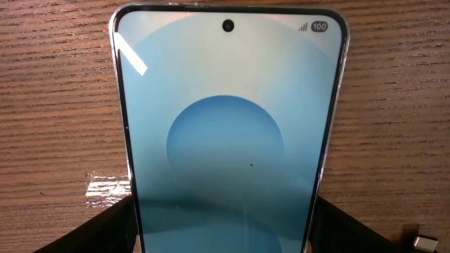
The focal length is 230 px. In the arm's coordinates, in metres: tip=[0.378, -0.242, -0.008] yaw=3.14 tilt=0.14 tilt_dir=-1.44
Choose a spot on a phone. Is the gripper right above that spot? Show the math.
Phone: at (228, 69)
Going straight down, the gripper lands at: (223, 207)
Error right in the image ≈ 0.001 m
Error up in the image ≈ 0.057 m
Image right, in the arm's axes = (cos(yaw), sin(yaw)) = (cos(3.14), sin(3.14)) = (-1.000, 0.002)
Image up, in the arm's axes = (-sin(yaw), cos(yaw)) = (-0.002, -1.000)
Move = error right · image right + error up · image up = 0.001 · (-1.000, 0.002) + 0.057 · (-0.002, -1.000) = (-0.001, -0.057) m
New position = tip + move = (0.378, -0.242) + (-0.001, -0.057) = (0.377, -0.299) m
Length of the move = √((-0.001)² + (-0.057)²) = 0.057 m
Lined up (within 0.02 m)? 0.057 ≥ 0.02, so no
